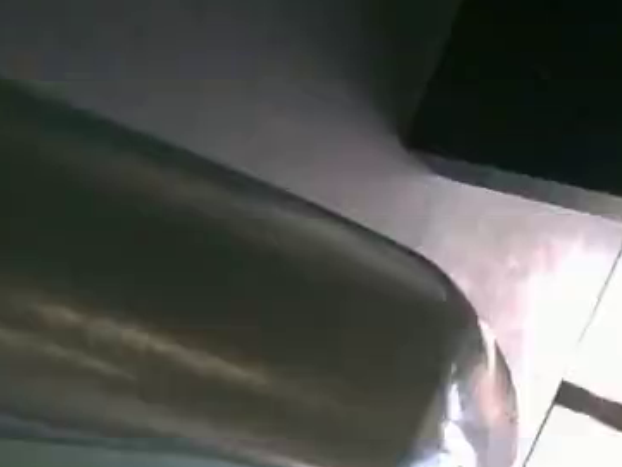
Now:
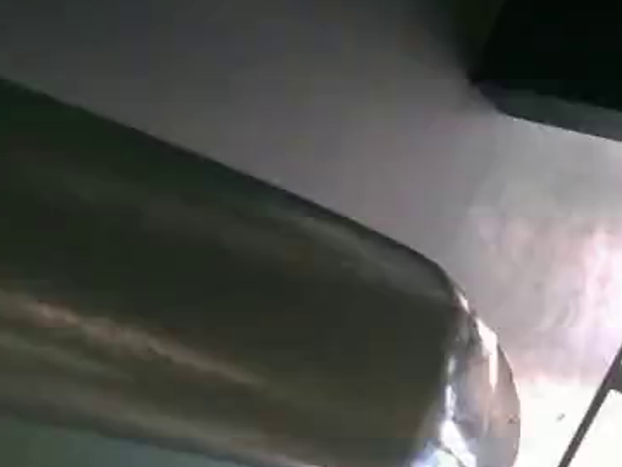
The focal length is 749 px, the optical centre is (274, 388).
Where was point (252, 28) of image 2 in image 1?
[186, 118]
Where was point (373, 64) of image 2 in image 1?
[307, 140]
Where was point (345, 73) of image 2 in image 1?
[280, 151]
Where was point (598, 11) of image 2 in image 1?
[521, 82]
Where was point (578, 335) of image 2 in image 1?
[519, 369]
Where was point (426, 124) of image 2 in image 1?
[362, 192]
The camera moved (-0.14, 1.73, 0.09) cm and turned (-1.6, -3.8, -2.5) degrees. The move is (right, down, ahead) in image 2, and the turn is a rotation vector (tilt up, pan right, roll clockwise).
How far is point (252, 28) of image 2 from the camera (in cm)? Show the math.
Same point in image 1: (186, 118)
Lens distortion: small
Without the rotation = (186, 118) rotated by (1.6, 3.8, 2.5) degrees = (248, 93)
Disparity in y = 93 − 28 = 65 px
Pixels from centre = 93 − 388 = -295 px
Depth = (focal length × move down − pixels from centre × move ahead) / disparity = (749 × 1.73 − (-295) × 0.09) / 65 = (1295.77 − (-26.55)) / 65 = 1322.32 / 65 = 20.3 cm
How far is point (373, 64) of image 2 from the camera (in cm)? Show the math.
Same point in image 1: (307, 140)
Lens distortion: small
Without the rotation = (307, 140) rotated by (1.6, 3.8, 2.5) degrees = (369, 118)
Disparity in y = 118 − 64 = 54 px
Pixels from centre = 118 − 388 = -270 px
Depth = (focal length × move down − pixels from centre × move ahead) / disparity = (749 × 1.73 − (-270) × 0.09) / 54 = (1295.77 − (-24.3)) / 54 = 1320.07 / 54 = 24.4 cm
